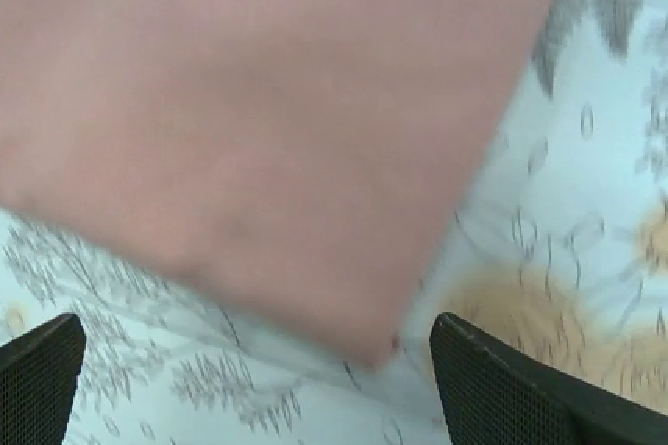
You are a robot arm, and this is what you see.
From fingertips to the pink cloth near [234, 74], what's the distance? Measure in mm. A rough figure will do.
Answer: Approximately 75 mm.
